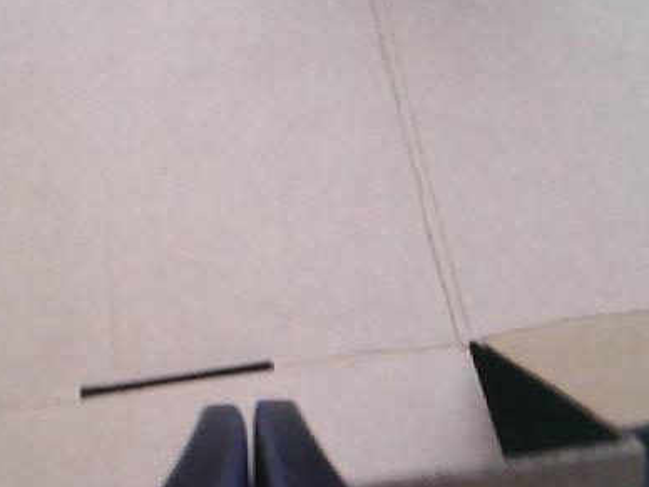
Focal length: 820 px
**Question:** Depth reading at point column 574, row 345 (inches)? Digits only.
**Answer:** 10.9

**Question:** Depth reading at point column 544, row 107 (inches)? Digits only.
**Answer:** 13.1

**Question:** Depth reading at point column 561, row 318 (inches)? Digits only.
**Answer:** 11.2

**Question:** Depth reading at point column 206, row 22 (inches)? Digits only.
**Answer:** 13.3

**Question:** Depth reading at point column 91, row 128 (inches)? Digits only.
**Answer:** 11.9

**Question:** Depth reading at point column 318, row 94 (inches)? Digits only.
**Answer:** 12.7

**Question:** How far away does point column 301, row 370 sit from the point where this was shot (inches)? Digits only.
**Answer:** 10.3

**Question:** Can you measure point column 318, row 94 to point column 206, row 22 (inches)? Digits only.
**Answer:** 2.3

